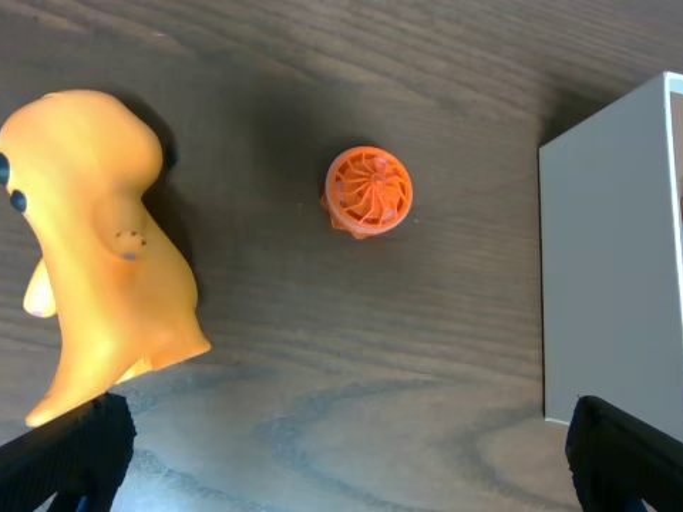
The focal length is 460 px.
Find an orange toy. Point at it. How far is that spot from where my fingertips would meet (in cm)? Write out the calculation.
Where the fingertips would meet: pixel (339, 420), depth ≈ 9.5 cm
Orange toy: pixel (76, 162), depth ≈ 19.6 cm
Forward = object depth − fingertip depth = 19.6 − 9.5 = 10.1 cm
Right of the fingertips ≈ -11.4 cm
Down from the fingertips ≈ -7.4 cm
Total distance = √(forward² + right² + down²) = √(10.1² + (-11.4)² + (-7.4)²) = 16.9 cm
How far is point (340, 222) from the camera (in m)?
0.27
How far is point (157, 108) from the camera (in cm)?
26.8
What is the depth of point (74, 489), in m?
0.08
